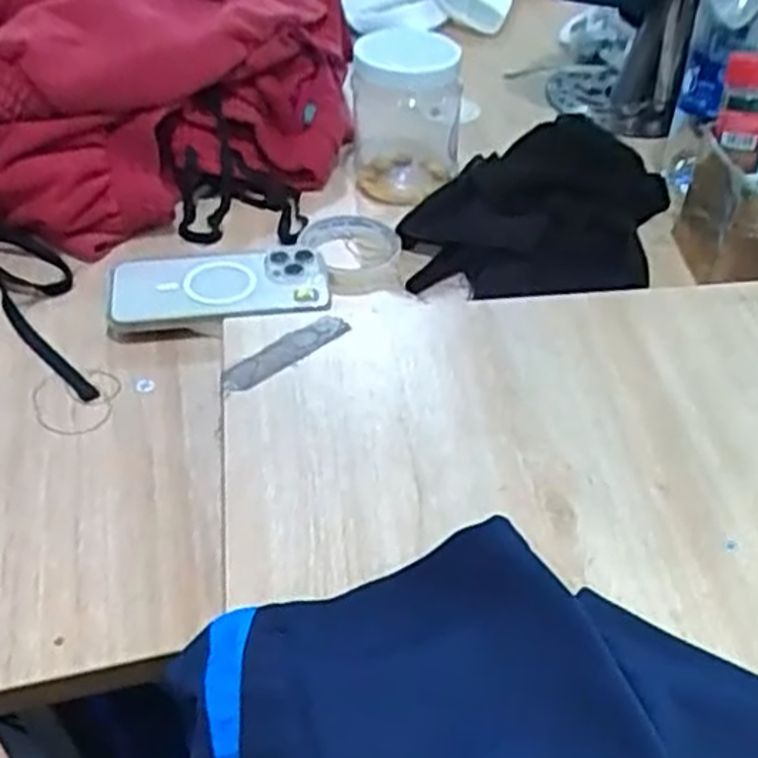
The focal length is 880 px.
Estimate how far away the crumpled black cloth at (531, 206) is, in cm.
74.4
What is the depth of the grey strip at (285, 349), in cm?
59.5
